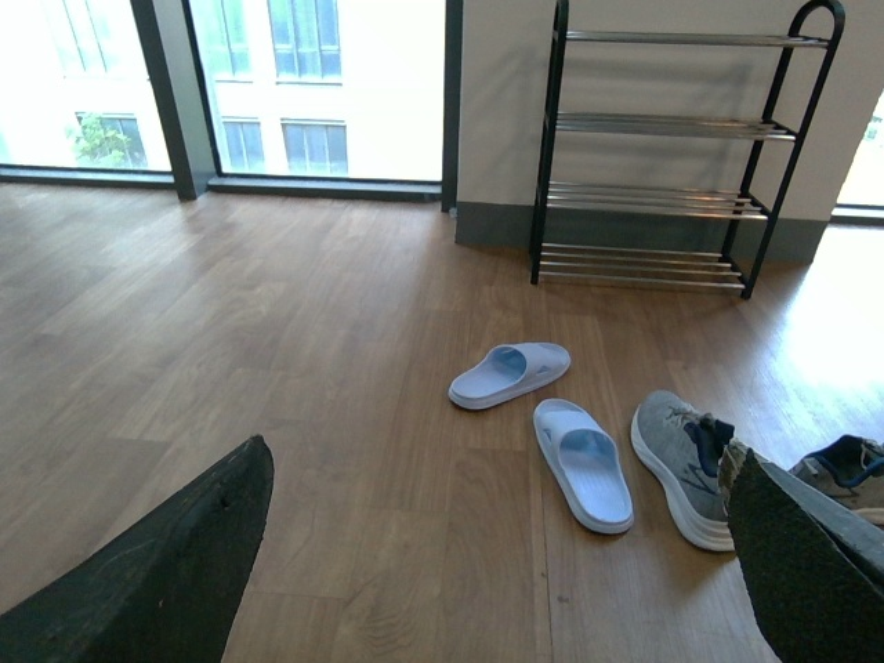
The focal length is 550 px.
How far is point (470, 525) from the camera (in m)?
0.704
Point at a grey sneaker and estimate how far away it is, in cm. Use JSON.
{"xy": [680, 442], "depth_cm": 77.8}
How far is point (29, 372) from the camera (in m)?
0.989
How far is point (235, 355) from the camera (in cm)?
103.0
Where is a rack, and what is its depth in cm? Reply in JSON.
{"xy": [688, 276], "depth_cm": 131.2}
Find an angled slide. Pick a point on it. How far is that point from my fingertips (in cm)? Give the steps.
Where the fingertips would meet: pixel (489, 455), depth ≈ 10.2 cm
Angled slide: pixel (582, 455), depth ≈ 77.3 cm
Ahead = object depth - fingertip depth = 77.3 - 10.2 = 67.1 cm
Right of the fingertips ≈ 18.9 cm
Down from the fingertips ≈ 14.1 cm
Total distance = √(ahead² + right² + down²) = √(67.1² + 18.9² + 14.1²) = 71.1 cm
